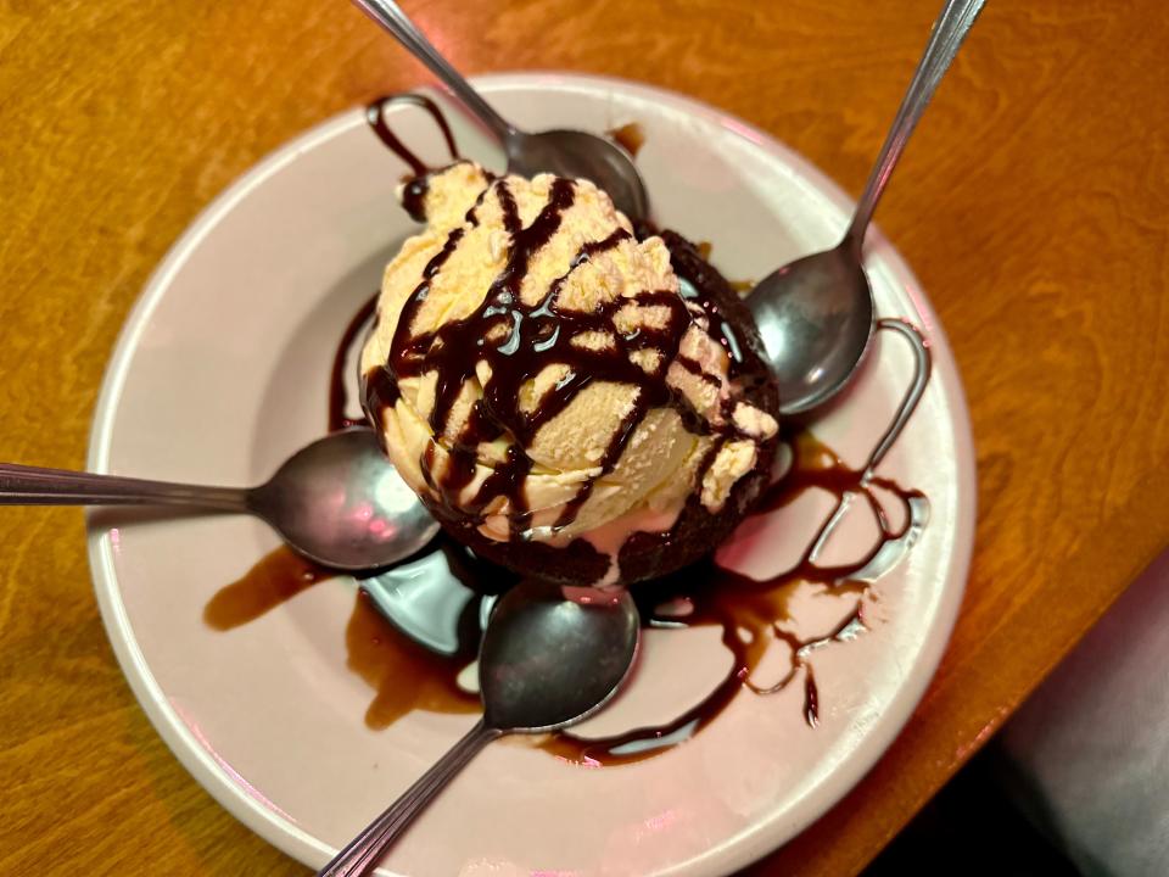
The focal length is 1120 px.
(1) Across, is the vanilla ice cream scoop bigger than 200 millimetres?
1. Yes 2. No
Solution: 2
(2) What gripper opening do I need for the spoon bowl at 345,503?
1. 36 millimetres 2. 24 millimetres 3. 55 millimetres
Solution: 1
(3) Which of the vanilla ice cream scoop or the spoon bowl at 345,503 is the shorter distance from the camera?
1. the spoon bowl 2. the vanilla ice cream scoop
Solution: 2
